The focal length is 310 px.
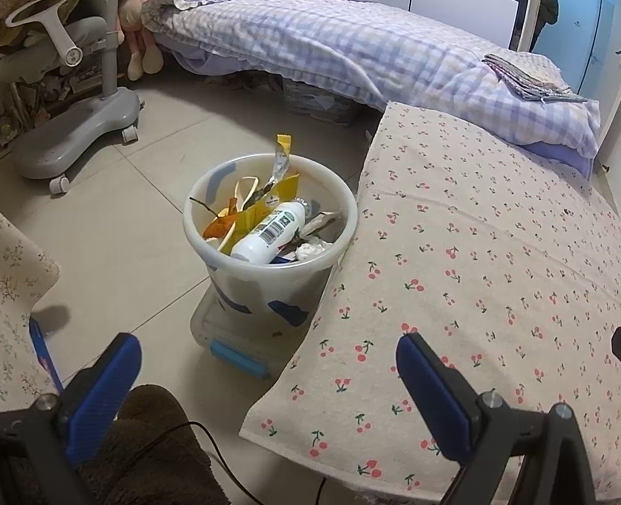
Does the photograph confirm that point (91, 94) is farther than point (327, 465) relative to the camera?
Yes

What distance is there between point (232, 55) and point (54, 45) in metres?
0.596

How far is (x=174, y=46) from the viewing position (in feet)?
3.354

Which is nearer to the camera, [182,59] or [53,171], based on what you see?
[53,171]

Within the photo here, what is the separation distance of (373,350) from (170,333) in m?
0.434

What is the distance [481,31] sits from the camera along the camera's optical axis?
1.609 metres

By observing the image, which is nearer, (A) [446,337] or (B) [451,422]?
(B) [451,422]

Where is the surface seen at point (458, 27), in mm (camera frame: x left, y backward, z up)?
(-1240, -1698, 1724)

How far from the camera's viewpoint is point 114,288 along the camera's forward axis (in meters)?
0.554

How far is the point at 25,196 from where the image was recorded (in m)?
0.683

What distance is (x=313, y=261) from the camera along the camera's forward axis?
0.272 meters

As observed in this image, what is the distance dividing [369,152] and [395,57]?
0.380 m

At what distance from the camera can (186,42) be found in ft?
3.091

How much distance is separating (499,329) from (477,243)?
0.339 feet

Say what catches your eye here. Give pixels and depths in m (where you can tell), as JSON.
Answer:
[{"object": "white plastic bottle", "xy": [268, 231], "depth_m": 0.298}, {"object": "clear lidded box", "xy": [231, 335]}, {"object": "cherry-print table cover", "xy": [479, 286], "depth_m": 0.266}, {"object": "visible floor tiles", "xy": [121, 256], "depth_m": 0.606}]

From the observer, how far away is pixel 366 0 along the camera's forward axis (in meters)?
1.523

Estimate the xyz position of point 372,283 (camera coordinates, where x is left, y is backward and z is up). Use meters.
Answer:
(-0.055, -0.266, -0.027)

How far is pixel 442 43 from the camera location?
21.88 inches
